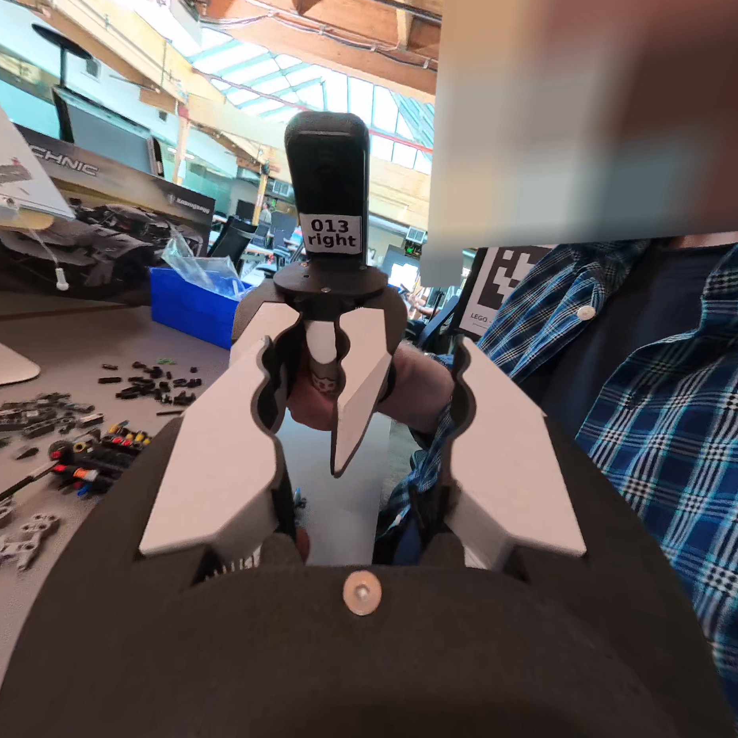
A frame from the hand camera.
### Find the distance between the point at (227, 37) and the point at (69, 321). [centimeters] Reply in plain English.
A string stretched from the point at (227, 37) to the point at (69, 321) would measure 552.9 centimeters.

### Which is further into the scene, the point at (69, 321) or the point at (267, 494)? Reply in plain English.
Out of the point at (69, 321) and the point at (267, 494), the one further from the camera is the point at (69, 321).

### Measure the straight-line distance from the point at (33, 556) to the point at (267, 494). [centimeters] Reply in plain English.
Taking depth into account, the point at (33, 556) and the point at (267, 494) are 25.5 centimeters apart.

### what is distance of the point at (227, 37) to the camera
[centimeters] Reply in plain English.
The point at (227, 37) lies at roughly 401.4 centimeters from the camera.

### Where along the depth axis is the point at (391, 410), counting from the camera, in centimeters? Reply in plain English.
The point at (391, 410) is at a depth of 29.9 centimeters.

